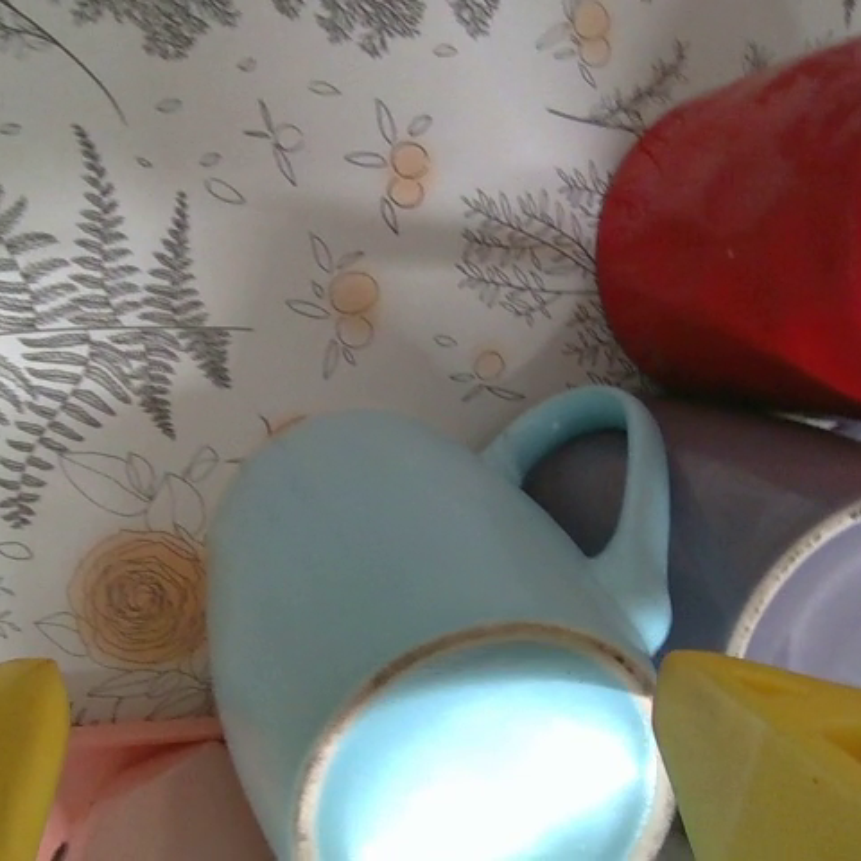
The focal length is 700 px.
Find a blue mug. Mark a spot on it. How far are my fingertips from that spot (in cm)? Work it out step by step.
Where the fingertips would meet: pixel (360, 687), depth ≈ 9.4 cm
Blue mug: pixel (434, 677), depth ≈ 9.0 cm
Ahead = object depth − fingertip depth = 9.0 − 9.4 = -0.4 cm
Right of the fingertips ≈ 1.0 cm
Down from the fingertips ≈ -0.3 cm
Distance = √(ahead² + right² + down²) = √((-0.4)² + 1.0² + (-0.3)²) = 1.1 cm
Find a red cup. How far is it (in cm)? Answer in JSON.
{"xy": [757, 246], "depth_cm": 14.0}
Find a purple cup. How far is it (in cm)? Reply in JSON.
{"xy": [793, 515], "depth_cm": 12.4}
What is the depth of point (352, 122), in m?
0.18
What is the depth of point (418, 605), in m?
0.10
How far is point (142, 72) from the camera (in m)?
0.17
